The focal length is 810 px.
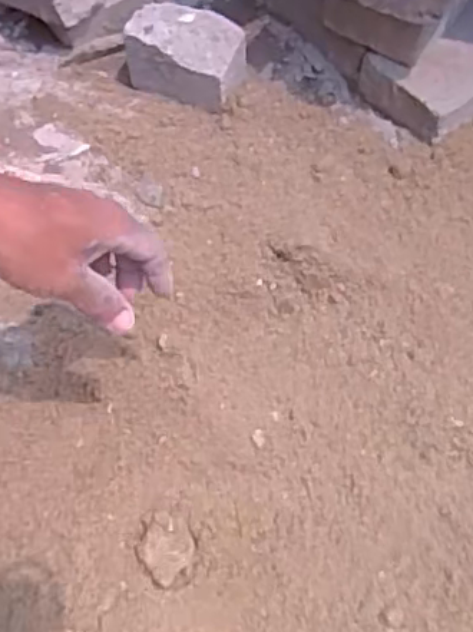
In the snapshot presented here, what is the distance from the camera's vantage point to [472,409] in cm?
64.2

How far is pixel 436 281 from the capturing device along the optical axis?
69.7 cm

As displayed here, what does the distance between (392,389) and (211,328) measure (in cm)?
15.4

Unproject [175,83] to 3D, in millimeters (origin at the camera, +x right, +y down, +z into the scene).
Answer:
(-61, -232, 793)

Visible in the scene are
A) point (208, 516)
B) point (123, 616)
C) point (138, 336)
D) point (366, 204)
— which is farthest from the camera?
point (366, 204)

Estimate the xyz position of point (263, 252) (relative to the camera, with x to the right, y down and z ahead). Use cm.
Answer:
(2.3, -5.5, 70.4)

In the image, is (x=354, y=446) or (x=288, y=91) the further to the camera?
(x=288, y=91)

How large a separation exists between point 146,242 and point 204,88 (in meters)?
0.373

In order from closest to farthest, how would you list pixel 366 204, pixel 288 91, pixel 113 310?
pixel 113 310
pixel 366 204
pixel 288 91

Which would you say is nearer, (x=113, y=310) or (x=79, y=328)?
(x=113, y=310)

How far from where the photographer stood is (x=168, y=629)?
55.2 centimetres

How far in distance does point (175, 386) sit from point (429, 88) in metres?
0.375

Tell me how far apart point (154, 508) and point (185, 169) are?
13.01 inches

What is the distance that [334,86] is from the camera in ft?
2.676

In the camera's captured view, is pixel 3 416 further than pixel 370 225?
No

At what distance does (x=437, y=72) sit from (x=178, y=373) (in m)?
0.386

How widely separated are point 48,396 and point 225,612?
21.2 cm

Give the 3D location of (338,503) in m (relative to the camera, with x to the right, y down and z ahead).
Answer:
(0.074, 0.137, 0.609)

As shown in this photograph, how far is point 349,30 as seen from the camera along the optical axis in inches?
30.56

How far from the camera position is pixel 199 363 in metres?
0.655

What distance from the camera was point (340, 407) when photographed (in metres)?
0.645

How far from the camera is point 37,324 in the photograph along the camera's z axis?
678 millimetres

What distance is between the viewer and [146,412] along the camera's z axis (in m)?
0.616
